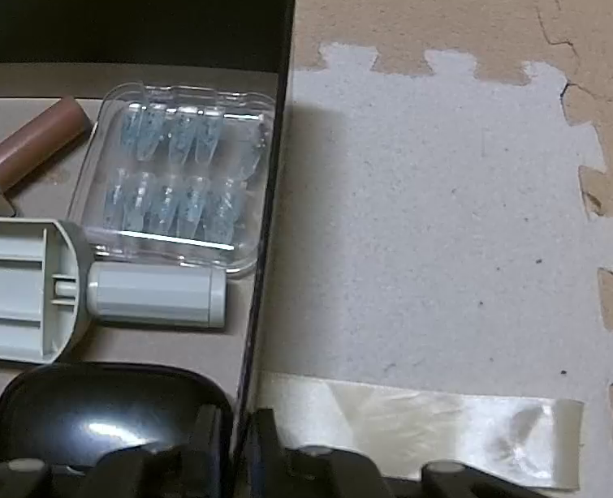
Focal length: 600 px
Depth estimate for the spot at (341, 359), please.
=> 20.9 cm
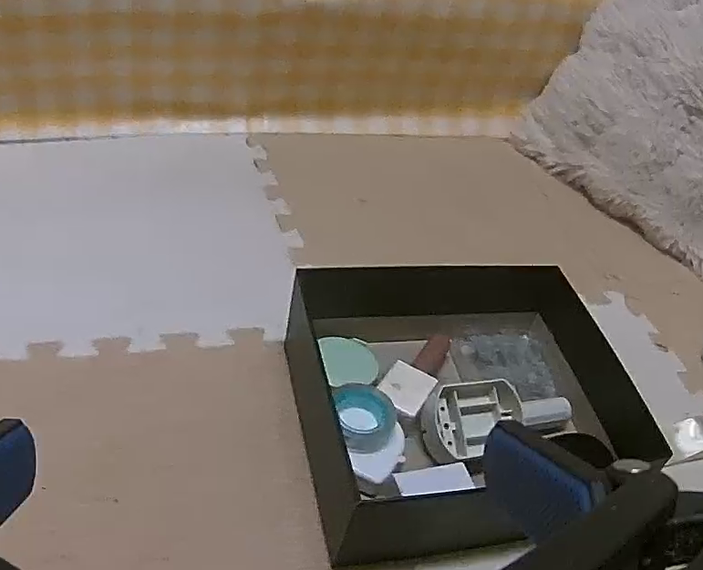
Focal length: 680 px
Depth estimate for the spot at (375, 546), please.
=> 34.1 cm
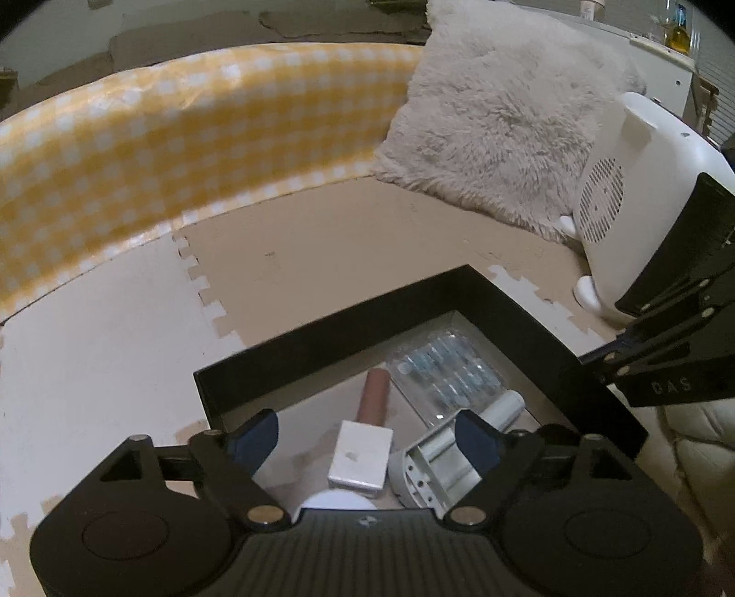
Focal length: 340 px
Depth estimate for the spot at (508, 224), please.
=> 44.0 cm
